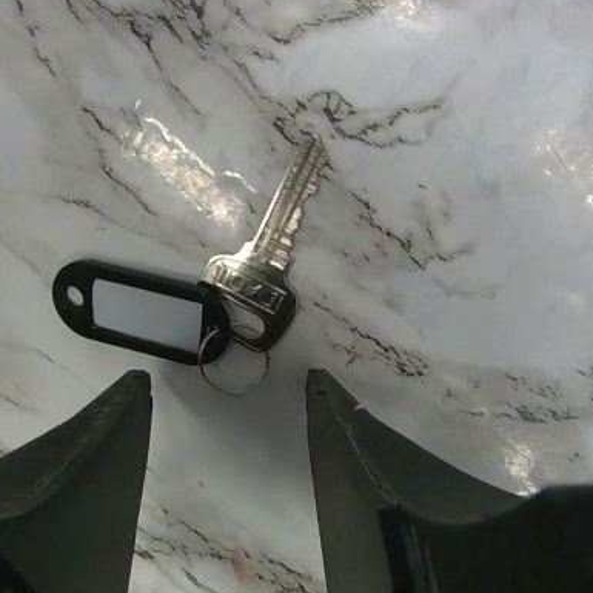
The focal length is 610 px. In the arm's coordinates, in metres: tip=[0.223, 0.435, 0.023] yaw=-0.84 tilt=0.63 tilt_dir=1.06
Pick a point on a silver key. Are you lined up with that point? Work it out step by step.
Silver key: pixel (248, 278)
Going straight down, the gripper lands at: (234, 372)
Error right in the picture: about 0.004 m
Error up in the picture: about 0.026 m
Picture right, in the arm's axes = (cos(yaw), sin(yaw)) = (cos(-0.84), sin(-0.84)) = (0.667, -0.745)
Picture up, in the arm's axes = (-sin(yaw), cos(yaw)) = (0.745, 0.667)
Move = error right * picture right + error up * picture up = 0.004 * (0.667, -0.745) + 0.026 * (0.745, 0.667) = (0.022, 0.014) m
Target = tip + move = (0.223, 0.435) + (0.022, 0.014) = (0.245, 0.449) m
Distance to move = sqrt(0.022^2 + 0.014^2) = 0.026 m
Lined up (within 0.02 m)? 0.026 >= 0.02, so no
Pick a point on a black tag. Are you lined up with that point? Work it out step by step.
Black tag: pixel (139, 310)
Going straight down, the gripper lands at: (234, 372)
Error right in the picture: about -0.025 m
Error up in the picture: about 0.016 m
Picture right, in the arm's axes = (cos(yaw), sin(yaw)) = (cos(-0.84), sin(-0.84)) = (0.667, -0.745)
Picture up, in the arm's axes = (-sin(yaw), cos(yaw)) = (0.745, 0.667)
Move = error right * picture right + error up * picture up = -0.025 * (0.667, -0.745) + 0.016 * (0.745, 0.667) = (-0.005, 0.029) m
Target = tip + move = (0.223, 0.435) + (-0.005, 0.029) = (0.218, 0.464) m
Distance to move = sqrt((-0.005)^2 + 0.029^2) = 0.029 m
Lined up (within 0.02 m)? 0.029 >= 0.02, so no
